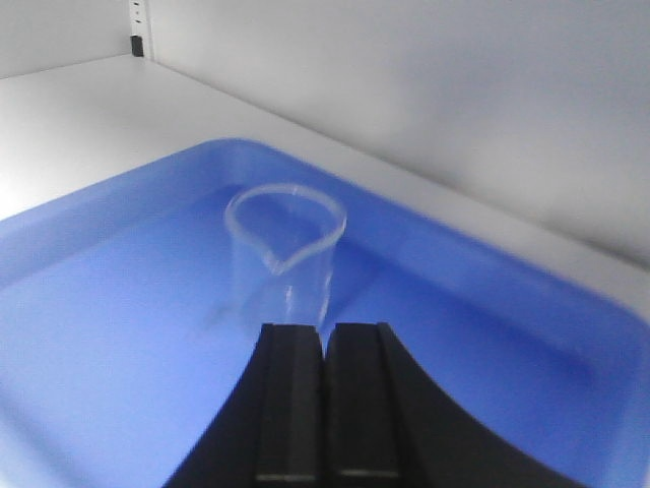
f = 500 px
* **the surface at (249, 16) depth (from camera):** 49.7cm
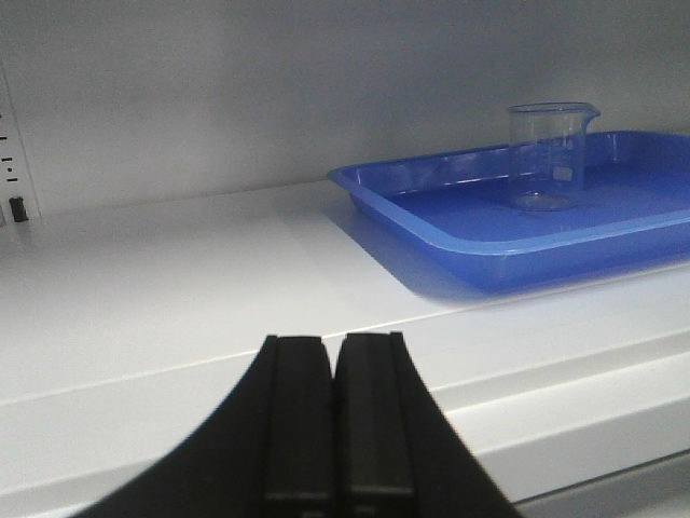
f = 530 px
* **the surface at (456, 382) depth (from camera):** 19.5cm
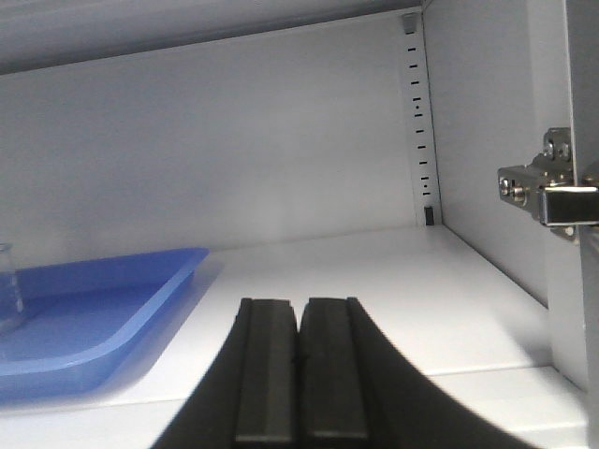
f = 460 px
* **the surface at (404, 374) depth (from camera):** 8.0cm
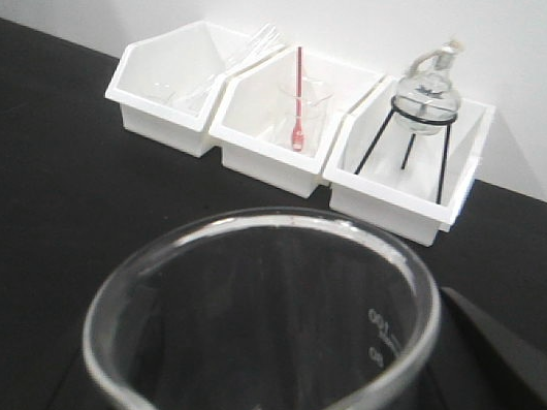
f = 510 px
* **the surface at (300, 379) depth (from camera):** 12.8cm
